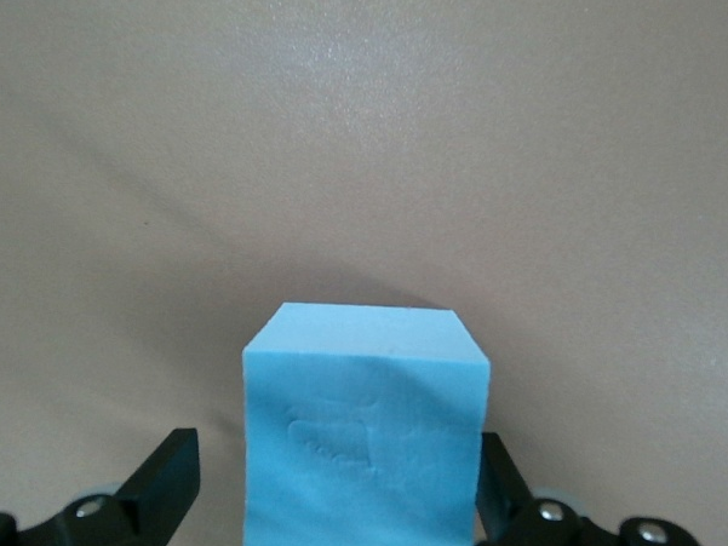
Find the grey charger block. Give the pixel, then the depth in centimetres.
This image doesn't seem to have a grey charger block in it.
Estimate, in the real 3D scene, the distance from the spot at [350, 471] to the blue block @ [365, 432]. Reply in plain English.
In the real scene, the spot at [350, 471] and the blue block @ [365, 432] are separated by 1.1 centimetres, point to point.
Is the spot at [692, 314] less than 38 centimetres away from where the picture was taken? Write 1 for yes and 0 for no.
1
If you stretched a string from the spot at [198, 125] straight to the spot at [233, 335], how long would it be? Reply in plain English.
The real-world distance between the spot at [198, 125] and the spot at [233, 335] is approximately 7.6 centimetres.
